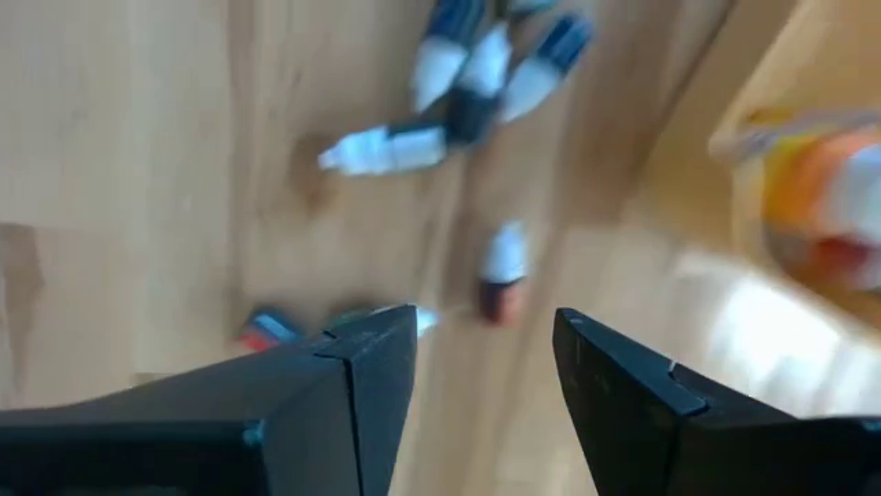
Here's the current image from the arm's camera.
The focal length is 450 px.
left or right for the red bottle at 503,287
right
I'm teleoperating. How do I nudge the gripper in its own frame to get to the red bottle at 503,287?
0.6 inches right, 1.3 inches down and 3.6 inches forward
